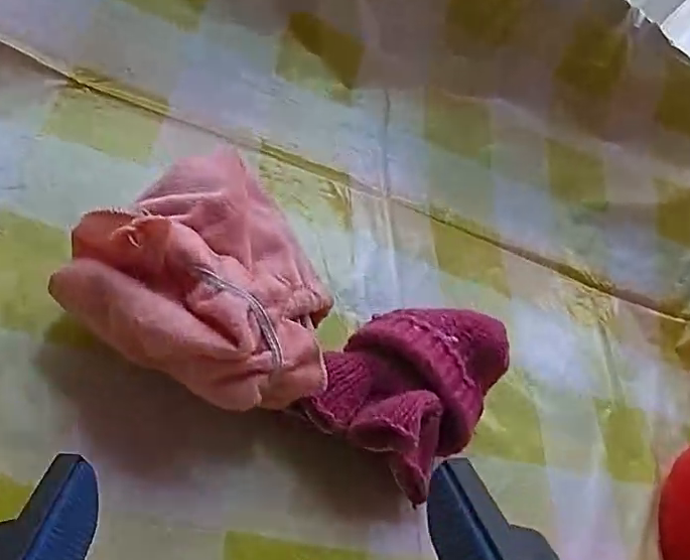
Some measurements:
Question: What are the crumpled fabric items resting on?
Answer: They are resting on a creased, shiny covering that looks like a plastic tablecloth.

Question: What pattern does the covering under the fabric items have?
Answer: Yellow-green and white checks

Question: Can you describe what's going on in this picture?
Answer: A crumpled pale pink cloth and a bunched-up magenta knitted item lie next to each other on a checked yellow-green and white covering. Two dark gripper fingers reach in from the bottom edge. Part of a rounded red object shows at the lower right.

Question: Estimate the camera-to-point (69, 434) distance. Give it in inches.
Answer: 8

